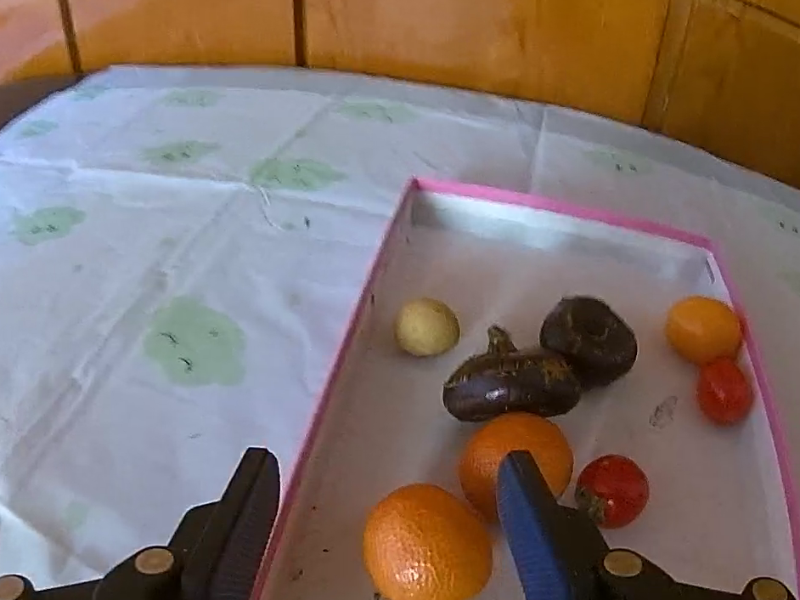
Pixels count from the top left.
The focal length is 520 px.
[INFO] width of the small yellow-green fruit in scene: 2.8cm
